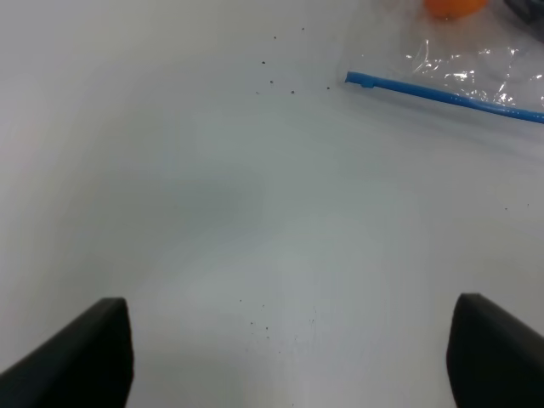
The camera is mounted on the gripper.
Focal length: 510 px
Query: Can you estimate how far the spot at pixel [517, 20] is from the blue zipper strip at [442, 95] (cm)? A rough figure will do.
Result: 15 cm
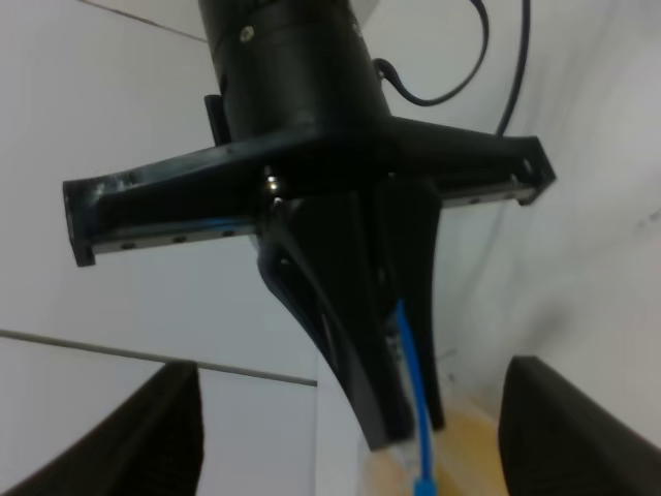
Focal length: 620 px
Query: Can you estimate how far the strip at [420, 401] is from the spot at pixel [244, 98] (cm)? A rough figure will do.
Result: 11 cm
